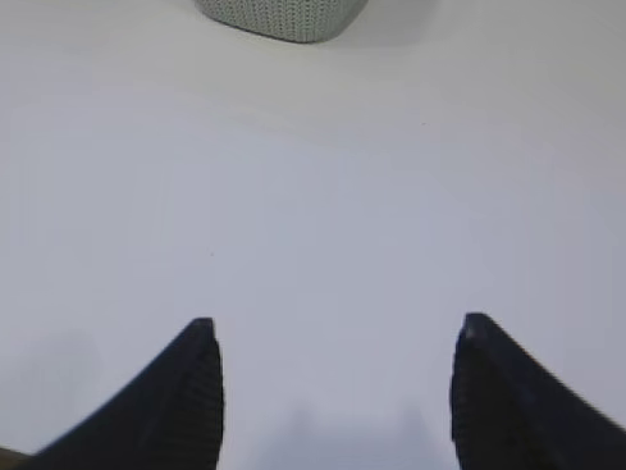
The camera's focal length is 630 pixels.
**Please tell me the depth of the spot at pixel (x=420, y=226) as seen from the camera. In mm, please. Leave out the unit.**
404

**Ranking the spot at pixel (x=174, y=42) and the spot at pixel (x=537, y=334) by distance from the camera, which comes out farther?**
spot at pixel (x=174, y=42)

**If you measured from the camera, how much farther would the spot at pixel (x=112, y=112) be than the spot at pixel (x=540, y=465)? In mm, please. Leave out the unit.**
376

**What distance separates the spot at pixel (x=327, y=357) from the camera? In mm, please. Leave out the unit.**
353

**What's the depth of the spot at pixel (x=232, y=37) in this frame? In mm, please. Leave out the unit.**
502

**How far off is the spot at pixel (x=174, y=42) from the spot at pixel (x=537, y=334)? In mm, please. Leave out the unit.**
345

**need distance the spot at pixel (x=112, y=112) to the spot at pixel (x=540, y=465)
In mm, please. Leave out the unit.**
428

